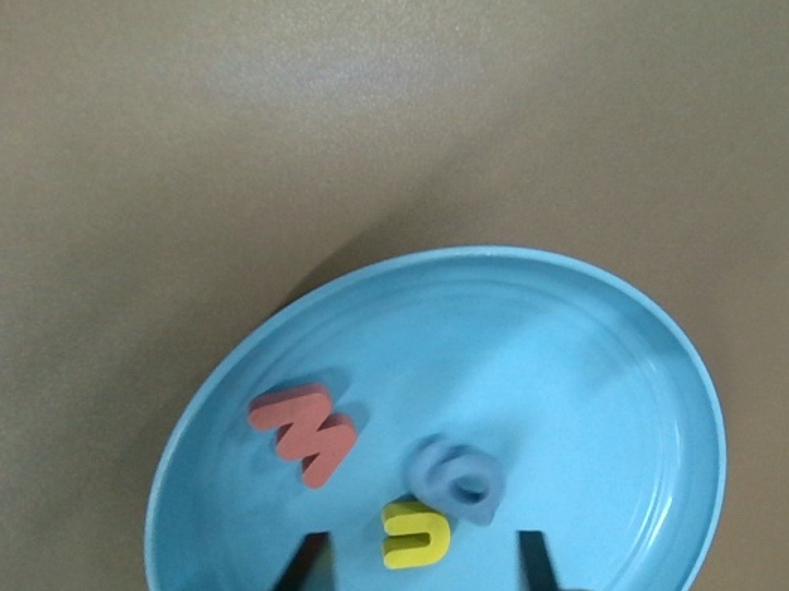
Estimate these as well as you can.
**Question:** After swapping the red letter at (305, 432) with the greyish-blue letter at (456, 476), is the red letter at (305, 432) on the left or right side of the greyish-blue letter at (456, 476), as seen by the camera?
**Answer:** right

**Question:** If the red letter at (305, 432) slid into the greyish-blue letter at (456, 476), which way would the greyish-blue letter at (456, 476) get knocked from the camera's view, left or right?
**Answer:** right

